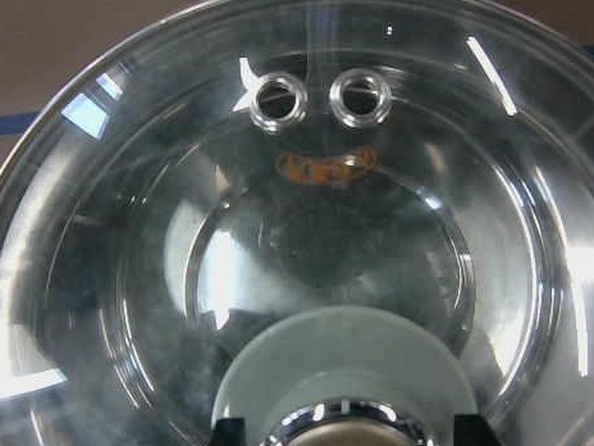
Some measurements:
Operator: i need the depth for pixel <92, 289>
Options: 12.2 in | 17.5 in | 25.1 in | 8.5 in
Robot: 8.5 in
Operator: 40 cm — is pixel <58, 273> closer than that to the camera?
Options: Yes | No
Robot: Yes
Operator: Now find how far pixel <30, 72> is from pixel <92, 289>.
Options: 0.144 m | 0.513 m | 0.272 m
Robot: 0.144 m
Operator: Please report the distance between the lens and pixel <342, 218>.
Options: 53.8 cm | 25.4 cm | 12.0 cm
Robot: 25.4 cm
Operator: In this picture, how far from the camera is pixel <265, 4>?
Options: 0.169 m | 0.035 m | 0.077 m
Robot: 0.169 m
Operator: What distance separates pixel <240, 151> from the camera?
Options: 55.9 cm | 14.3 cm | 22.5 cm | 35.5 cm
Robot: 22.5 cm
